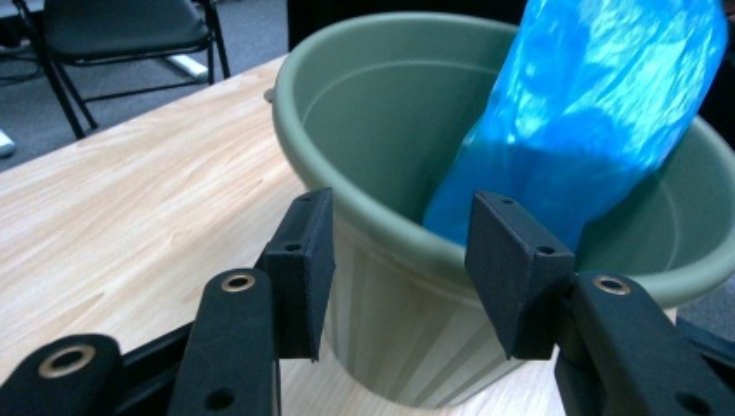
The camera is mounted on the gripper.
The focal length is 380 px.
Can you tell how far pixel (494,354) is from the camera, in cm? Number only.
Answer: 16.6
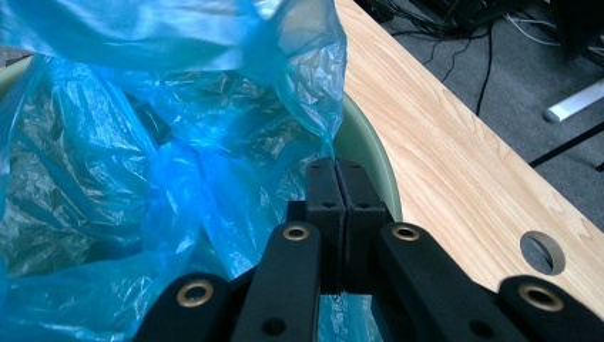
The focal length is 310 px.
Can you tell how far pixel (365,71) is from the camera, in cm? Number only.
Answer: 46.0
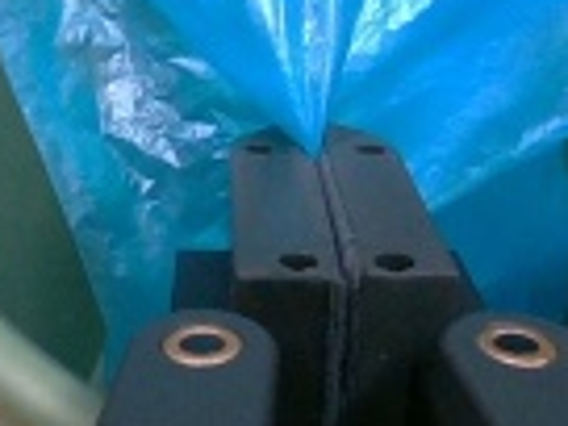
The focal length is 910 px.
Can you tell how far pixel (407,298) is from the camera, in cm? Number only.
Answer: 8.1
